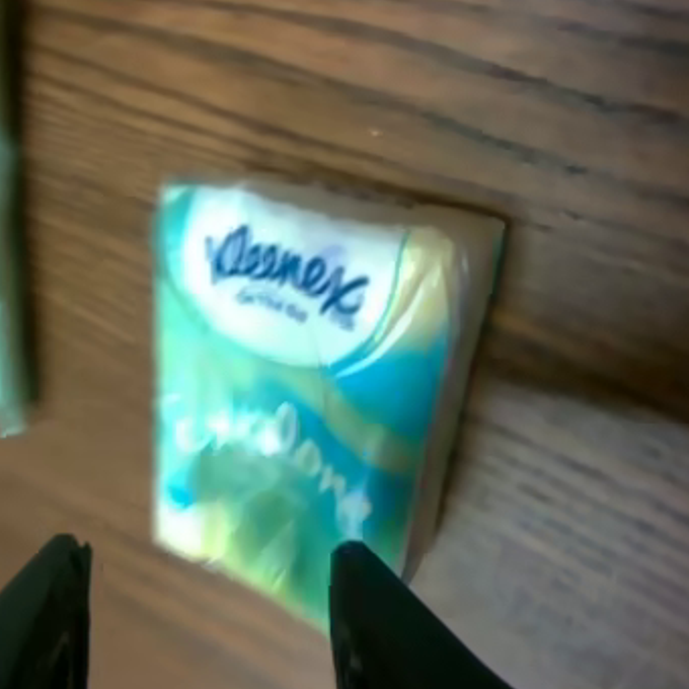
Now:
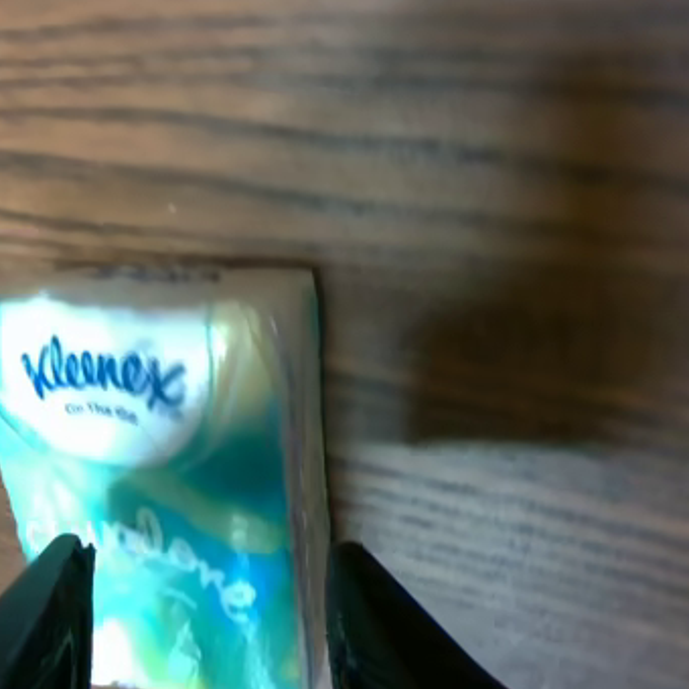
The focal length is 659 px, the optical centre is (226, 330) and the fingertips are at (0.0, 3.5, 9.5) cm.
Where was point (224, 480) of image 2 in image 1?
[375, 395]
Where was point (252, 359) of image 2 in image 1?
[436, 288]
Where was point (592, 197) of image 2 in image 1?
out of view
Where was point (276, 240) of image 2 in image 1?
[474, 184]
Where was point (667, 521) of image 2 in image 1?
out of view
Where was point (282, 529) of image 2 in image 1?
[415, 455]
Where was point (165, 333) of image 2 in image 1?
[357, 244]
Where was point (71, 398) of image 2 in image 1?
[245, 287]
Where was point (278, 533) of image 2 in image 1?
[411, 458]
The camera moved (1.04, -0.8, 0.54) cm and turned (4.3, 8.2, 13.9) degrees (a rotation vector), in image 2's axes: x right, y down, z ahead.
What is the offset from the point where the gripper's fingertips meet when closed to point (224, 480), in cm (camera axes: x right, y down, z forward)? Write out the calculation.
Match in image 1: (375, 395)
Lens distortion: small
Corrected for the turn = (375, 395) rotated by (-4.3, -8.2, -13.9) degrees = (297, 417)
Parallax in x = 297 - 224 = 73 px
Pixels from centre = 297 - 226 = 71 px
Depth = (focal length * move right - pixels from centre * move ahead) / parallax = (659 * 1.04 - 71 * 0.54) / 73 = (685.36 - 38.34) / 73 = 647.02 / 73 = 8.9 cm
Right of the camera = (x - centre x) * depth / focal length = (224 - 226) * 8.9 / 659 = 0.0 cm
Down from the camera = (y - centre y) * depth / focal length = (480 - 330) * 8.9 / 659 = 2.0 cm
Offset = (right, down, depth) - fingertips = (0.0, 2.0, 8.9) - (0.0, 3.5, 9.5) = (0.0, -1.5, -0.6) cm
Would closing now pinch that exact spot? maybe
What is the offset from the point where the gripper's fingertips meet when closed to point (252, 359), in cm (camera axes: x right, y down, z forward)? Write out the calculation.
Match in image 1: (436, 288)
Lens distortion: small
Corrected for the turn = (436, 288) rotated by (-4.3, -8.2, -13.9) degrees = (327, 301)
Parallax in x = 327 - 252 = 75 px
Pixels from centre = 327 - 226 = 101 px
Depth = (focal length * move right - pixels from centre * move ahead) / parallax = (659 * 1.04 - 101 * 0.54) / 75 = (685.36 - 54.54) / 75 = 630.82 / 75 = 8.4 cm
Right of the camera = (x - centre x) * depth / focal length = (252 - 226) * 8.4 / 659 = 0.3 cm
Down from the camera = (y - centre y) * depth / focal length = (359 - 330) * 8.4 / 659 = 0.4 cm
Offset = (right, down, depth) - fingertips = (0.3, 0.4, 8.4) - (0.0, 3.5, 9.5) = (0.3, -3.1, -1.1) cm
Would closing now pinch that exact spot? no
